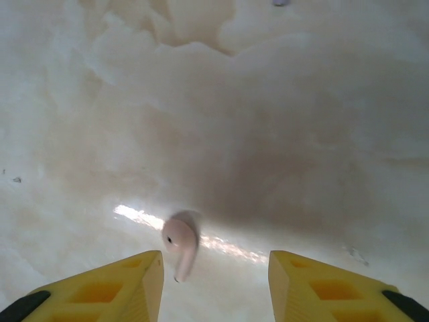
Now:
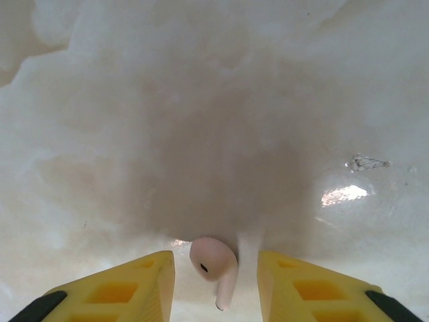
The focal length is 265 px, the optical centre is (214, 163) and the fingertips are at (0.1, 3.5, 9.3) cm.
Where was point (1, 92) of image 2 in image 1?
[162, 47]
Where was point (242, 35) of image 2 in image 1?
[341, 132]
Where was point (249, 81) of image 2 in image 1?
[325, 159]
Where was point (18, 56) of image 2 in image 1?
[193, 36]
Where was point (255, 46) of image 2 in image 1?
[343, 143]
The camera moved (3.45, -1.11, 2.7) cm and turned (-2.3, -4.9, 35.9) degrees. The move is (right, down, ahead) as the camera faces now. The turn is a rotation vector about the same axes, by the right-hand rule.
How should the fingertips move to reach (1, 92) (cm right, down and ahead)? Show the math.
Match in image 1: (162, 47)
Lens distortion: small
With the camera's turn undone = (162, 47) rotated by (2.3, 4.9, -35.9) degrees = (123, 83)
Disparity in x = 123 - 1 = 122 px
Pixels from centre = 123 - 214 = -91 px
Depth = (focal length · move right - pixels from centre · move ahead) / disparity = (265 · 3.45 - (-91) · 2.7) / 122 = (914.25 - (-245.7)) / 122 = 1159.95 / 122 = 9.5 cm
Right of the camera ≈ -7.8 cm
Down from the camera ≈ -2.6 cm
Offset = (right, down, depth) - fingertips = (-7.8, -2.6, 9.5) - (0.1, 3.5, 9.3) = (-7.9, -6.1, 0.2) cm
Between the fingers? no
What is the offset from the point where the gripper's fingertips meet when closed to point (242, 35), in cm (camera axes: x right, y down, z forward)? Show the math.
Match in image 1: (341, 132)
Lens distortion: small
With the camera's turn undone = (341, 132) rotated by (2.3, 4.9, -35.9) degrees = (322, 41)
Disparity in x = 322 - 242 = 80 px
Pixels from centre = 322 - 214 = 108 px
Depth = (focal length · move right - pixels from centre · move ahead) / disparity = (265 · 3.45 - 108 · 2.7) / 80 = (914.25 - 291.6) / 80 = 622.65 / 80 = 7.8 cm
Right of the camera = (x - centre x) · depth / focal length = (242 - 214) · 7.8 / 265 = 0.8 cm
Down from the camera = (y - centre y) · depth / focal length = (35 - 163) · 7.8 / 265 = -3.8 cm
Offset = (right, down, depth) - fingertips = (0.8, -3.8, 7.8) - (0.1, 3.5, 9.3) = (0.7, -7.3, -1.5) cm
Between the fingers? no
